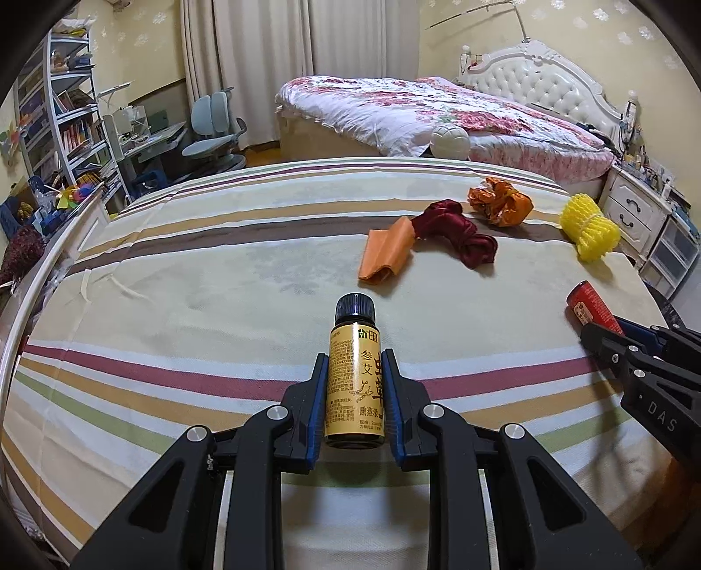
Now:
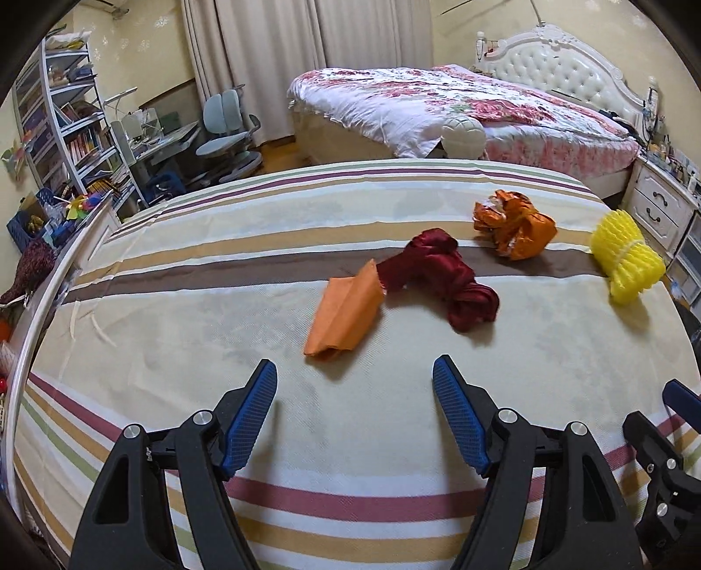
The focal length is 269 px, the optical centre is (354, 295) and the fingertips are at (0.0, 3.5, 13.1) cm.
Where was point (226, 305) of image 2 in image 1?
[274, 253]
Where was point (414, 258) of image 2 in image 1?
[433, 216]
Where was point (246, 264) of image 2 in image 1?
[286, 225]
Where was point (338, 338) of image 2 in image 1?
[391, 262]
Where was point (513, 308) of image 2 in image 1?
[505, 257]
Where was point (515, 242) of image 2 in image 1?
[502, 213]
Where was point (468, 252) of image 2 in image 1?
[468, 219]
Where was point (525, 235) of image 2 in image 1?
[510, 208]
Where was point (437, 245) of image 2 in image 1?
[450, 208]
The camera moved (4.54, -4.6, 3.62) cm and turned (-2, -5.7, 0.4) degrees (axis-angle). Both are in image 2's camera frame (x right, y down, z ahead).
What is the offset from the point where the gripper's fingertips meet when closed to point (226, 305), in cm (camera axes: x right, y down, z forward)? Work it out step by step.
Same point in image 1: (274, 253)
Lens distortion: too large to triangulate
Depth ≈ 16.9 cm
Right of the camera ≈ -8.7 cm
Down from the camera ≈ 0.7 cm
Offset = (right, down, depth) − fingertips = (-8.7, 0.7, 16.9) − (0.0, 3.5, 13.1) = (-8.7, -2.8, 3.8) cm
Would the fingertips close on that exact spot? no
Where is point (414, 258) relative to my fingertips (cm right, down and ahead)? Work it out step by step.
Same point in image 1: (433, 216)
Lens distortion: too large to triangulate
Depth ≈ 14.5 cm
Right of the camera = (x − centre x) × depth / focal length = (414 − 354) × 14.5 / 269 = 3.2 cm
Down from the camera = (y − centre y) × depth / focal length = (258 − 295) × 14.5 / 269 = -2.0 cm
Offset = (right, down, depth) − fingertips = (3.2, -2.0, 14.5) − (0.0, 3.5, 13.1) = (3.2, -5.5, 1.4) cm
Would the fingertips close on that exact spot? no
